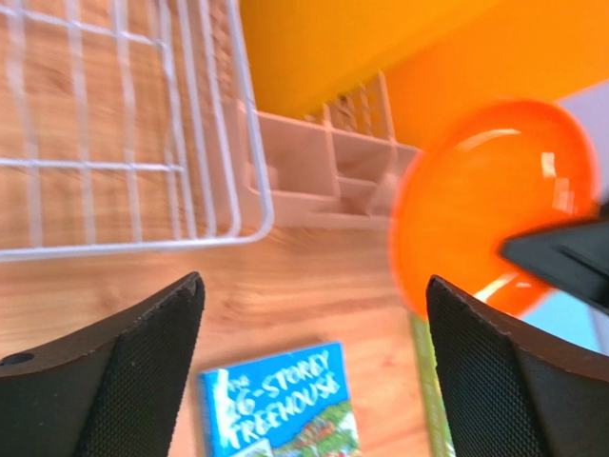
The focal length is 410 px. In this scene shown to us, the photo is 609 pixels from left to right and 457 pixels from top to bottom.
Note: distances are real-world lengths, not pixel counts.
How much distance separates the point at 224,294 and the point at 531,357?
0.984 ft

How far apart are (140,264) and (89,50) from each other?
17.8 centimetres

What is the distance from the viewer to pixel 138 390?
0.311 ft

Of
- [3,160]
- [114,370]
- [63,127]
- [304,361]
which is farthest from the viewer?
[304,361]

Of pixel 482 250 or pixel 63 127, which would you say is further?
pixel 63 127

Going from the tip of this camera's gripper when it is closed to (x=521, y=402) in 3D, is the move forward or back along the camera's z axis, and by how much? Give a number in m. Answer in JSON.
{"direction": "back", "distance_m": 0.072}

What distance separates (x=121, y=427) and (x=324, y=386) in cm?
29.3

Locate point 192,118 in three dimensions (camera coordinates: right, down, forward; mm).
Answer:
(-100, -99, 373)

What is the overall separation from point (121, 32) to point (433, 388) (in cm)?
46.7

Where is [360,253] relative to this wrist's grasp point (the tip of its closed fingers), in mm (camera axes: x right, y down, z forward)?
(58, 8, 305)

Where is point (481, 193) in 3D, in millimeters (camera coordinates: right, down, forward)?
(111, -22, 254)

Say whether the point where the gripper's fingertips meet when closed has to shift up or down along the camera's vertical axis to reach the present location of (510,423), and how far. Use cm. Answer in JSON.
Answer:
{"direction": "down", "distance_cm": 2.0}

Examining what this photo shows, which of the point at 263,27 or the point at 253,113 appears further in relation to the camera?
the point at 263,27

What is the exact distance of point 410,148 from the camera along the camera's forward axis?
411mm

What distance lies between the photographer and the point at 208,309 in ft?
1.117

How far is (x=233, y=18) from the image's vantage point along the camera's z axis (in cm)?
29.6

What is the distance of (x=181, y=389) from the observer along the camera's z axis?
0.125m

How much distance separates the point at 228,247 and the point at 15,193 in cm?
15.9

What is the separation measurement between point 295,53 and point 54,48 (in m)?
0.185

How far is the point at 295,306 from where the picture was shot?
0.390 metres

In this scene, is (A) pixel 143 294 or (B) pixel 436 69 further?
(B) pixel 436 69

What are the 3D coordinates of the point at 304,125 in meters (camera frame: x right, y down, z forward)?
(0.001, -0.083, 0.332)

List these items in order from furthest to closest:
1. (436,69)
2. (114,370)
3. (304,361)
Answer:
(436,69), (304,361), (114,370)

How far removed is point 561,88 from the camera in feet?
1.148

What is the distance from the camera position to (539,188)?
0.257 metres

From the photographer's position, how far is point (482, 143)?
245 millimetres

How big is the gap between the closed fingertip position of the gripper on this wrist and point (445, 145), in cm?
13.7
